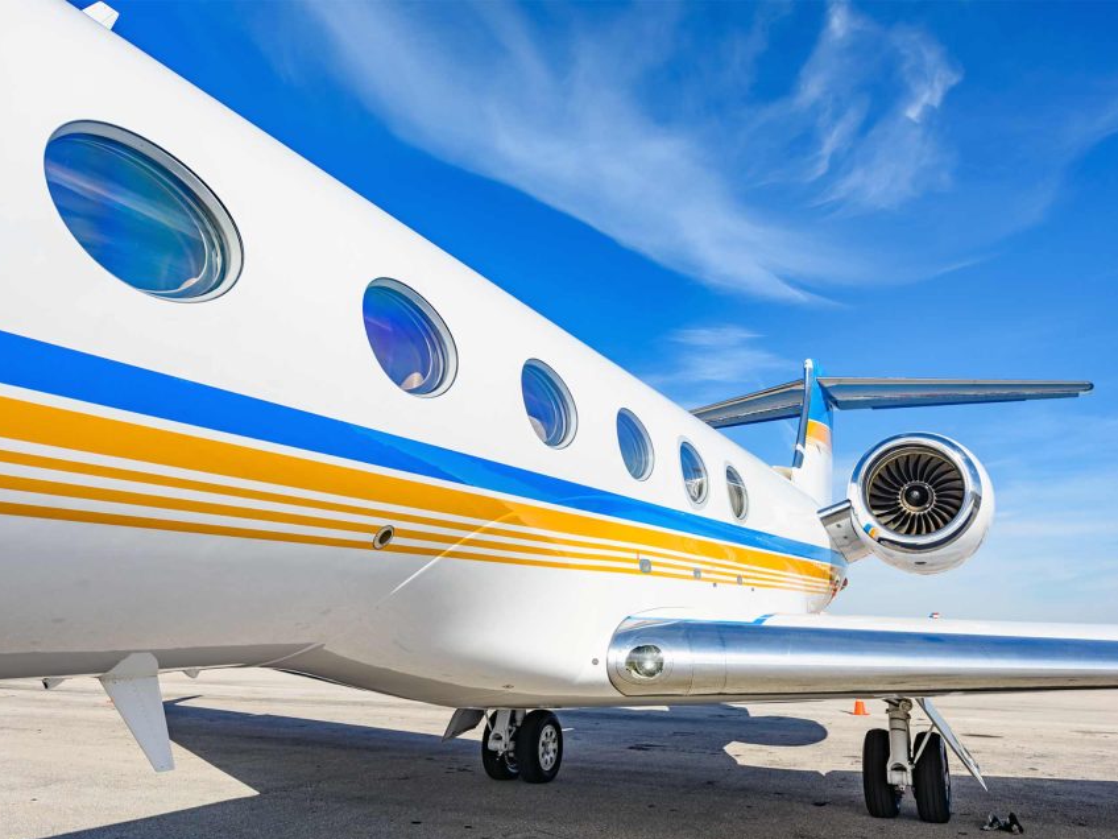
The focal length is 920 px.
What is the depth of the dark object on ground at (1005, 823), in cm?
601.0
